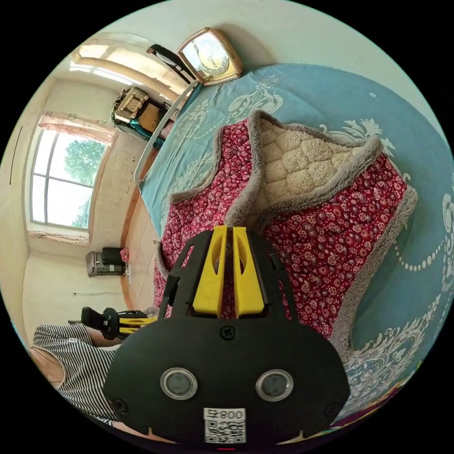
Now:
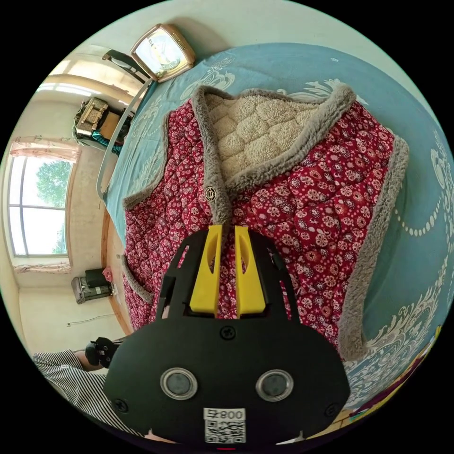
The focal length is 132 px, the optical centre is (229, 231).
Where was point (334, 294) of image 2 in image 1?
[334, 301]
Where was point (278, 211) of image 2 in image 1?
[305, 234]
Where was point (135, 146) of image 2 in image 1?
[180, 145]
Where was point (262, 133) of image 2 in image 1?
[303, 167]
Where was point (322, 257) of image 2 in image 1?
[330, 272]
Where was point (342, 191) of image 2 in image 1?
[353, 228]
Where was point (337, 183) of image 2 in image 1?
[351, 221]
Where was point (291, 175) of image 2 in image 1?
[319, 209]
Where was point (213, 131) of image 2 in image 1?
[262, 156]
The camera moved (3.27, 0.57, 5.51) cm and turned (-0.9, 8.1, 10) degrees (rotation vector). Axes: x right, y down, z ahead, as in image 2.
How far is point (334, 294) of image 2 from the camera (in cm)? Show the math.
Same point in image 1: (334, 301)
Lens distortion: too large to triangulate
Depth by eye ≈ 10.4 cm
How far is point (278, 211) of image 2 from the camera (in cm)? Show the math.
Same point in image 1: (305, 234)
Lens distortion: too large to triangulate
Depth by eye ≈ 13.7 cm
